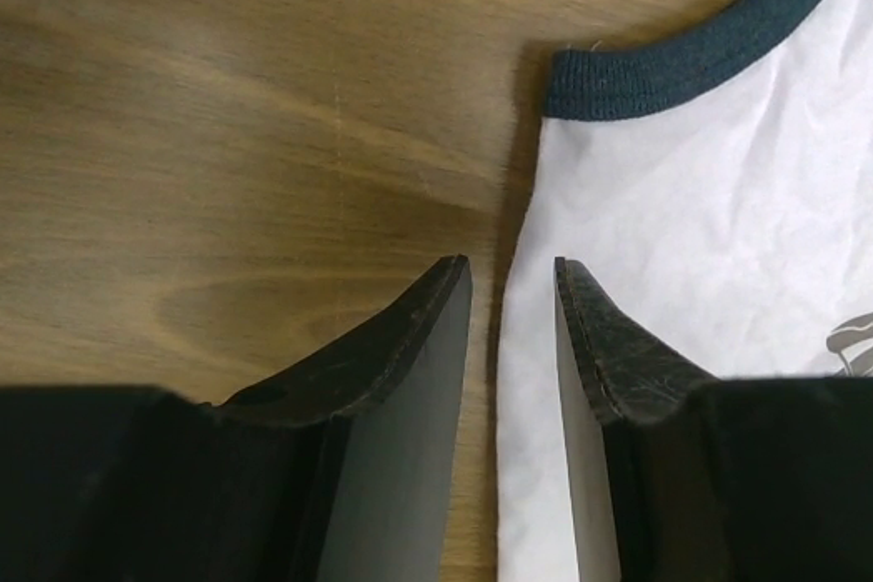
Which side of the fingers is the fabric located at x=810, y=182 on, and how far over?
88 millimeters right, roughly.
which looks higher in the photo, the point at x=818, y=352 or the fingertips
In the photo, the fingertips appear higher than the point at x=818, y=352.
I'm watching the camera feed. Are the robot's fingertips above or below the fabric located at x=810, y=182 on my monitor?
The robot's fingertips appear below the fabric located at x=810, y=182 in the shot.
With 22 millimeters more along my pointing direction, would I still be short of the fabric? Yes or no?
Yes
